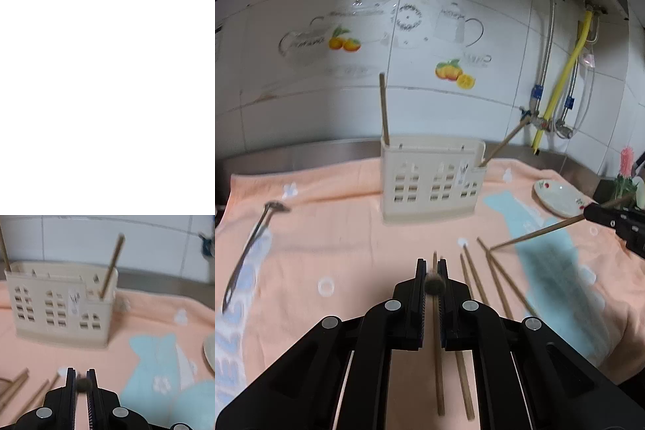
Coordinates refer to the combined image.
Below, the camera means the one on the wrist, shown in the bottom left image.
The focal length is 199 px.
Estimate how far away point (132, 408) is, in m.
0.274
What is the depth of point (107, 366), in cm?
34.7
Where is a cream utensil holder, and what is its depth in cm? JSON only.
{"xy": [63, 307], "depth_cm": 33.7}
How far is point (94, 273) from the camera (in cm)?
35.5
